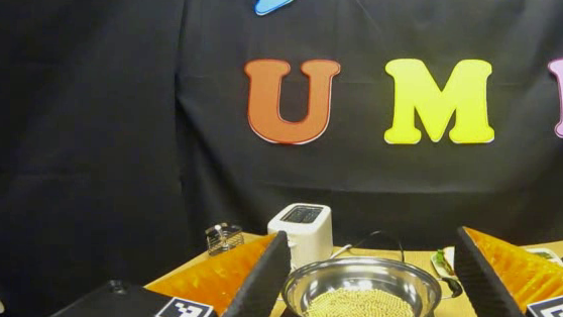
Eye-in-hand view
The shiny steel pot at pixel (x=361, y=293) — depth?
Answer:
Its depth is about 565 mm.
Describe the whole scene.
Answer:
Two orange gripper fingers with black-and-white markers reach in from the bottom of the view, with a shiny metal bowl of small yellowish grains between them. Behind the bowl, a white appliance and a few other items sit on a light wooden surface. A black cloth hangs at the back with large colourful letters on it, including an orange U and a yellow M.
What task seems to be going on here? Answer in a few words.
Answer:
Possibly handling a bowl of small grains
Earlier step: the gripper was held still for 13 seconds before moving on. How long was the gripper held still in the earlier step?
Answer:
The gripper was held still for 13 seconds.
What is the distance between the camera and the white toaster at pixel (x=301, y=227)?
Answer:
The camera is 734 mm from the white toaster at pixel (x=301, y=227).
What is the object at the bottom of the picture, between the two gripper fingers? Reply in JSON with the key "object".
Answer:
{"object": "shiny metal bowl"}
